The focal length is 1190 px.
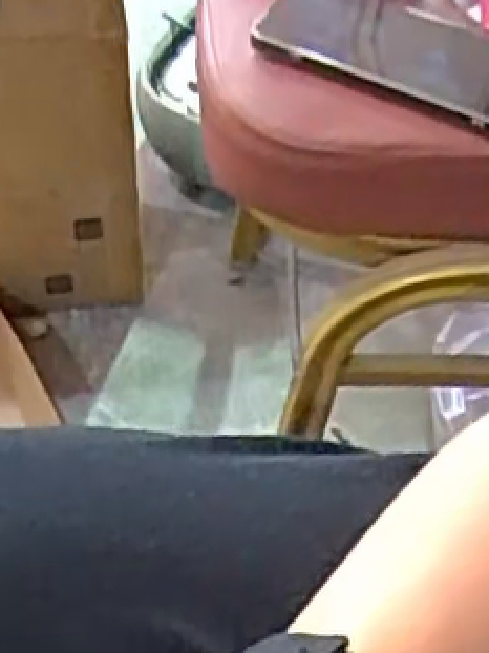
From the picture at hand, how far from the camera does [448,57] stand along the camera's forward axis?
68.4 centimetres

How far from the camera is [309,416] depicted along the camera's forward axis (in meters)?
0.736

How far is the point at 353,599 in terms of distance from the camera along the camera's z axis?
355 millimetres

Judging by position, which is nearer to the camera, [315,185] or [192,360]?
[315,185]

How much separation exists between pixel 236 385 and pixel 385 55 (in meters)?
0.541

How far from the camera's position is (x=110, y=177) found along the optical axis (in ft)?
3.635

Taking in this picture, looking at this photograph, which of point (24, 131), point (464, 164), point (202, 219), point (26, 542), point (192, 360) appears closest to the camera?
point (26, 542)

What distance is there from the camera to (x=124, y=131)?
107.8 cm

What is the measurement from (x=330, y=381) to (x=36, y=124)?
0.446 meters

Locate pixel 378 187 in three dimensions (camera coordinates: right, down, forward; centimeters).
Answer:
(7.4, -7.7, 65.1)

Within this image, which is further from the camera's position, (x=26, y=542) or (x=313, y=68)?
(x=313, y=68)

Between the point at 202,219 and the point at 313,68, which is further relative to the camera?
the point at 202,219

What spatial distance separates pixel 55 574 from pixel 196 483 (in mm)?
57

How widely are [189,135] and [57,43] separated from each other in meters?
0.391

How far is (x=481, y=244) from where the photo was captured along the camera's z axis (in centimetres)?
66.7

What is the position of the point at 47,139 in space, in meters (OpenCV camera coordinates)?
(-0.174, -0.165, 1.057)

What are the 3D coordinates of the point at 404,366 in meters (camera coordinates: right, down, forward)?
(0.098, 0.025, 0.725)

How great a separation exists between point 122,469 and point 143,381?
77.1 centimetres

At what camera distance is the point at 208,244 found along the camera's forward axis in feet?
4.275

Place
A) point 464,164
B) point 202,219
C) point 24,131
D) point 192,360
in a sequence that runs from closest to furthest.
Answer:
point 464,164
point 24,131
point 192,360
point 202,219

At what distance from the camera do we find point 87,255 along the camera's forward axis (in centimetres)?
116.8

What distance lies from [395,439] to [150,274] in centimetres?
32.2

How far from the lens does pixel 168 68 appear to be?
137.3 centimetres
